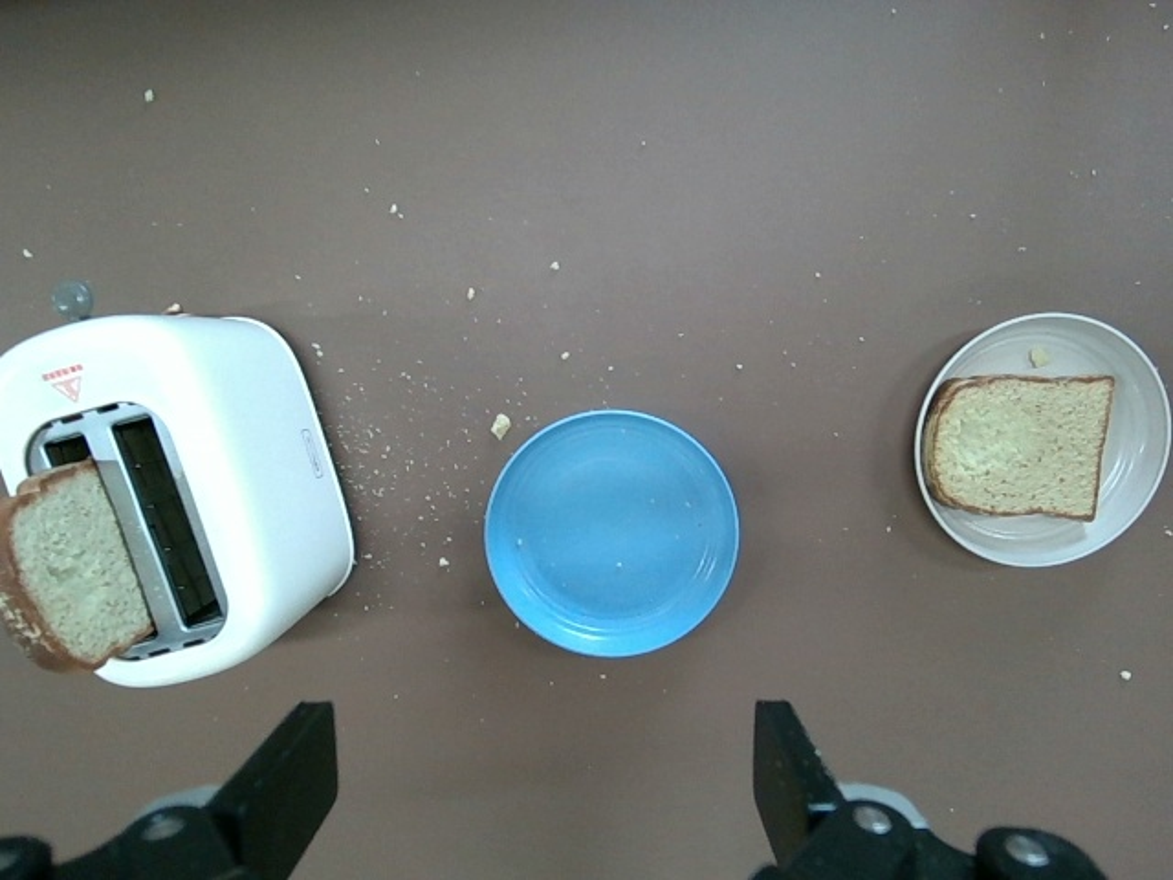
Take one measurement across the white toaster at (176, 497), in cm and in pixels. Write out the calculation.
Real size ≈ 21.4 cm
Edge pixels: (116, 316), (232, 666)
Size in the image = sqrt((232 - 116)^2 + (666 - 316)^2) = 369 px
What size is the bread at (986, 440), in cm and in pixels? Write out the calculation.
Real size ≈ 13.6 cm
Edge pixels: (924, 437), (1101, 448)
Size in the image = sqrt((1101 - 924)^2 + (448 - 437)^2) = 177 px
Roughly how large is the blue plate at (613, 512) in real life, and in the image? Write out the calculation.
Real size ≈ 19.6 cm
Edge pixels: (486, 533), (737, 533)
Size in the image = 737 - 486 = 251 px
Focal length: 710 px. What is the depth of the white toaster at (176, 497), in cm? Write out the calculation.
Depth = focal length * real size / size in the image = 710 * 21.4 / 369 = 41.2 cm
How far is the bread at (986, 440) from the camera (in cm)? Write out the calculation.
Depth = focal length * real size / size in the image = 710 * 13.6 / 177 = 54.6 cm
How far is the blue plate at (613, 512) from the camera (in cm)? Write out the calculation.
Depth = focal length * real size / size in the image = 710 * 19.6 / 251 = 55.4 cm
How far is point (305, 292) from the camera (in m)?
0.55
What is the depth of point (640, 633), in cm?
57.0
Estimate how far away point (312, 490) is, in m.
0.51
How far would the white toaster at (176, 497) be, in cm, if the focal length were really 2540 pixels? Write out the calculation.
Depth = focal length * real size / size in the image = 2540 * 21.4 / 369 = 147.3 cm
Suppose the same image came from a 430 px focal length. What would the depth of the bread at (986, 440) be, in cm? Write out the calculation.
Depth = focal length * real size / size in the image = 430 * 13.6 / 177 = 33.0 cm
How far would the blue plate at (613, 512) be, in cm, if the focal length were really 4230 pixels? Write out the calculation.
Depth = focal length * real size / size in the image = 4230 * 19.6 / 251 = 330.3 cm
